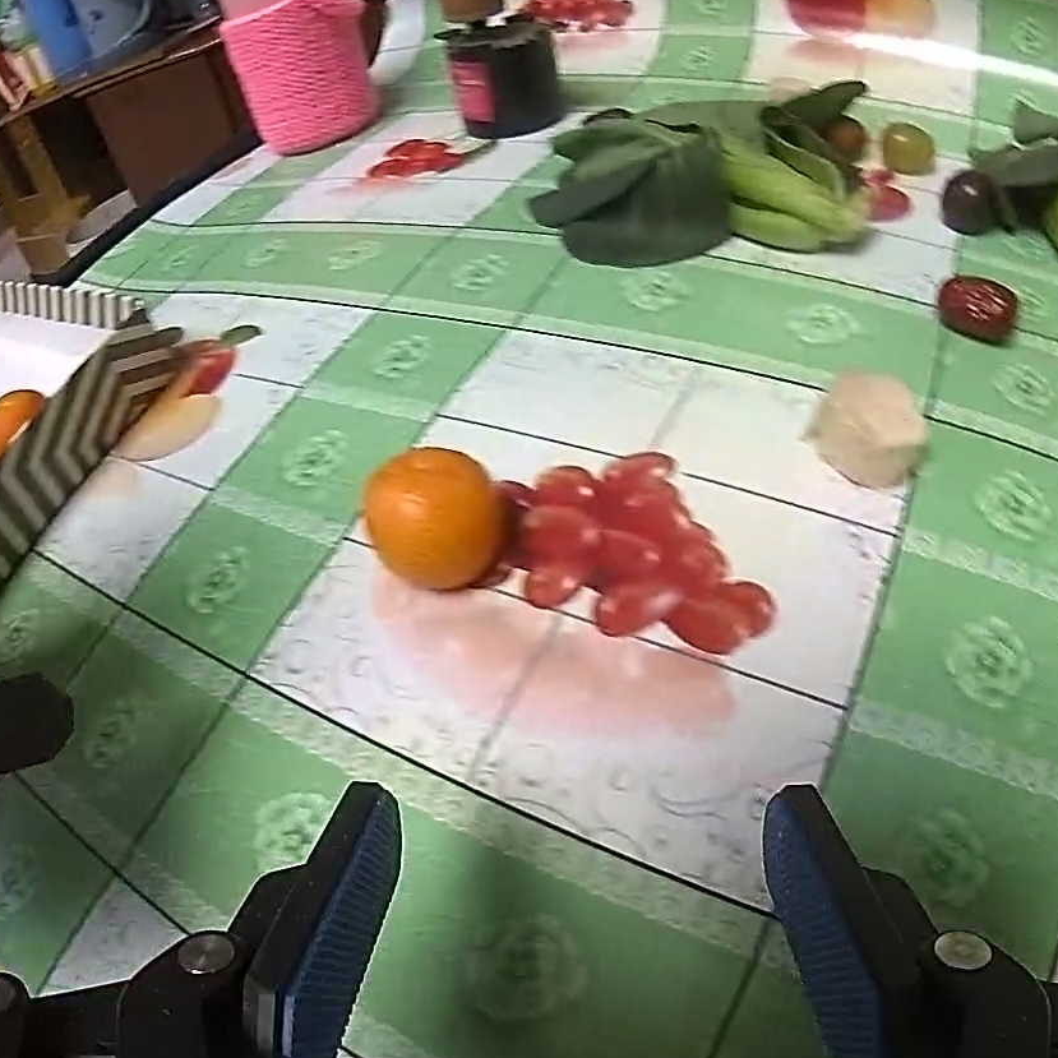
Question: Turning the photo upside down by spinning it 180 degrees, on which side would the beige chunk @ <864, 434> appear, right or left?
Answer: Left.

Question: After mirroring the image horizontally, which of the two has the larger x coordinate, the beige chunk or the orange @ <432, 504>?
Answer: The orange.

